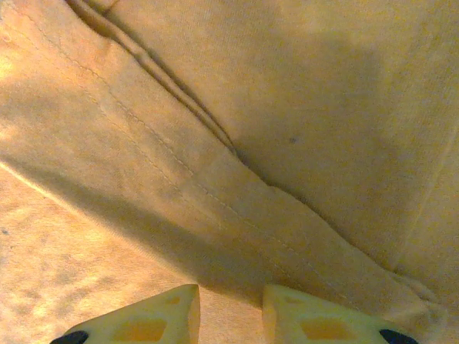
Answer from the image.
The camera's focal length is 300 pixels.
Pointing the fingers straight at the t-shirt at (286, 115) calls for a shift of 0.7 inches right and 2.0 inches up.
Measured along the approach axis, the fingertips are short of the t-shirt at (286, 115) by 0.9 inches.
